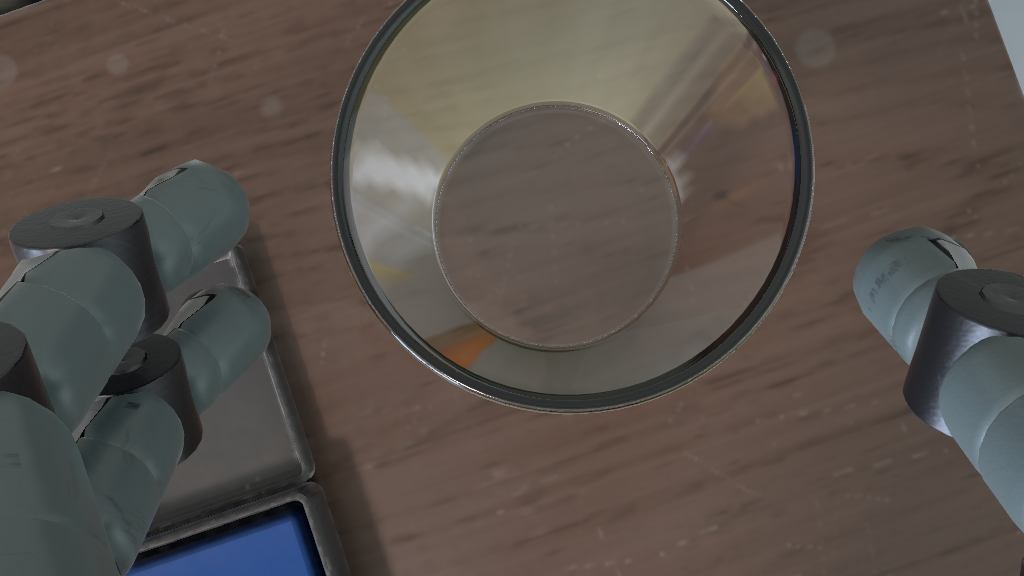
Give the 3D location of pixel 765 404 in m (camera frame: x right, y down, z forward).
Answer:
(0.072, 0.033, 0.212)

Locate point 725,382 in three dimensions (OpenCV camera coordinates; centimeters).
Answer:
(6.0, 2.7, 21.2)

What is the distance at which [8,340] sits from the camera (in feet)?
0.24

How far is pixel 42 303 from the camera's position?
0.271 ft

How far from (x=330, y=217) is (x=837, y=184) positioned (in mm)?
145

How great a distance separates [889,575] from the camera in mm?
210

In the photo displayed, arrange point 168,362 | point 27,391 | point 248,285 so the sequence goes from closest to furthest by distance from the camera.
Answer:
point 27,391
point 168,362
point 248,285

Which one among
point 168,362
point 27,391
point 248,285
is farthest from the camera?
point 248,285

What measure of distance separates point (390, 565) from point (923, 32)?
0.704 feet

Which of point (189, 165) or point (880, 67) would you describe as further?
point (880, 67)

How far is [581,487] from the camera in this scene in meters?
0.21

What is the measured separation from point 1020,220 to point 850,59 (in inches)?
2.58

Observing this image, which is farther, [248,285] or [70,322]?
[248,285]

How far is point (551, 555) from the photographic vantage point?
8.37 inches

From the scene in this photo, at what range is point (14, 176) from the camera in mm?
220

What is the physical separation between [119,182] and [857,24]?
218mm

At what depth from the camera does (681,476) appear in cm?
21.2

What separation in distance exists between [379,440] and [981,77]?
200 millimetres

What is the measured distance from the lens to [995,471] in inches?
3.46

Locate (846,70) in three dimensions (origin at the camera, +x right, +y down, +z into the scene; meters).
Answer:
(0.095, -0.062, 0.214)

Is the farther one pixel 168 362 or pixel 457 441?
pixel 457 441

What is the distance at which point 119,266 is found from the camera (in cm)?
9.5

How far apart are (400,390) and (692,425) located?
84 millimetres
